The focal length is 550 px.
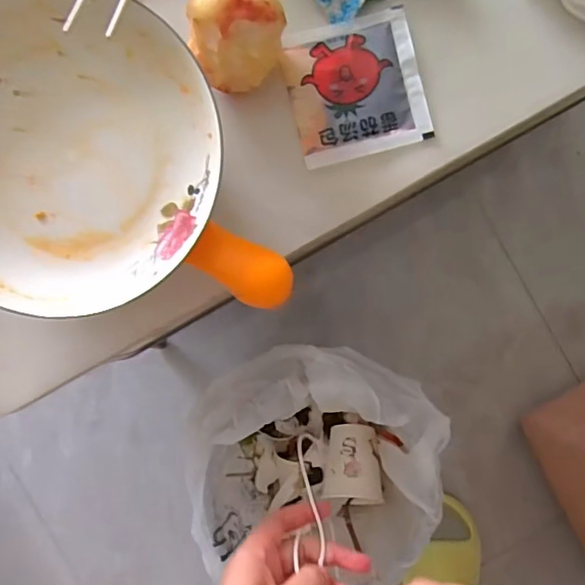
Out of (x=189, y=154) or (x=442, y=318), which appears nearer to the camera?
(x=189, y=154)

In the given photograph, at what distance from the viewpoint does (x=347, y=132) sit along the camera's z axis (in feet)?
1.215

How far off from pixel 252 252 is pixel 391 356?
0.562 metres

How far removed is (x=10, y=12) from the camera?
0.313m

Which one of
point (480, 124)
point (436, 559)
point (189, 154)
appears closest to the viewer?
point (189, 154)

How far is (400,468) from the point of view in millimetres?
545

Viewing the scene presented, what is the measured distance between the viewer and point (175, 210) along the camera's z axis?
0.321 metres

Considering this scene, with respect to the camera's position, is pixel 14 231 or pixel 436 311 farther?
pixel 436 311

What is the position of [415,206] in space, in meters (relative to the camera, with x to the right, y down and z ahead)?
(0.186, -0.129, 0.825)

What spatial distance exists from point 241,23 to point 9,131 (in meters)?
0.144

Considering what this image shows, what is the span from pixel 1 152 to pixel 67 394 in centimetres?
56.6

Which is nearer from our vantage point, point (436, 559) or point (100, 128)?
point (100, 128)

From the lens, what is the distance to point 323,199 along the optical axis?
376mm

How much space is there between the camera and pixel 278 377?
0.550 m

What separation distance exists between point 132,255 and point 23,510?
0.690 m

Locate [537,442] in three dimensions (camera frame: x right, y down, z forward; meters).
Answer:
(0.343, 0.210, 0.743)

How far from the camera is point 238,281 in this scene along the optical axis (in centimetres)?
32.2

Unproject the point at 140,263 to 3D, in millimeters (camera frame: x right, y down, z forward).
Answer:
(-86, -16, 315)

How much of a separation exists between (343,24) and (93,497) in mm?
733

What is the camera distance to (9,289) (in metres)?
0.313

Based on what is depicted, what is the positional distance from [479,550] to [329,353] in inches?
18.71

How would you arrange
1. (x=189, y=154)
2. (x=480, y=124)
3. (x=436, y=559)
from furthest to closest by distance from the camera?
(x=436, y=559) > (x=480, y=124) > (x=189, y=154)

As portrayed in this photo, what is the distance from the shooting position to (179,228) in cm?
31.5
